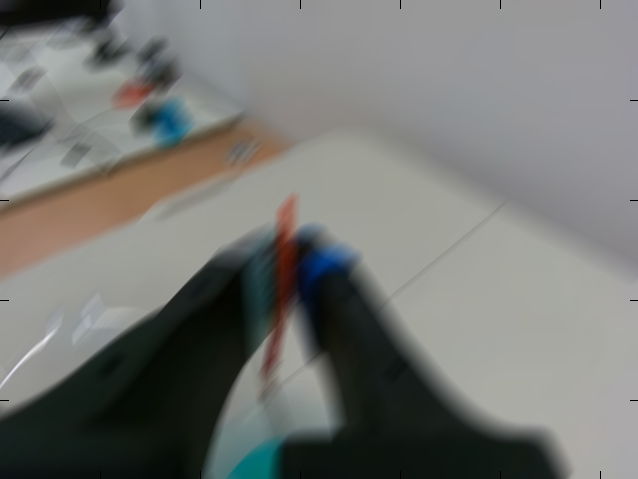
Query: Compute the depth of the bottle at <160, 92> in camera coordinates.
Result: 913 millimetres
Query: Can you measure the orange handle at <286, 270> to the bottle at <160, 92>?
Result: 947 millimetres
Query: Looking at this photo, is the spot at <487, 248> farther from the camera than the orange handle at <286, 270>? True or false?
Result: True
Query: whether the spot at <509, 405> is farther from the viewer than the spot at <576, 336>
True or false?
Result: False
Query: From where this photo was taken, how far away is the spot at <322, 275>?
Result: 98 millimetres
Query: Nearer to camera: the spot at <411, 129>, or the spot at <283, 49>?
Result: The spot at <411, 129>
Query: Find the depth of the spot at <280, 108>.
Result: 942 millimetres
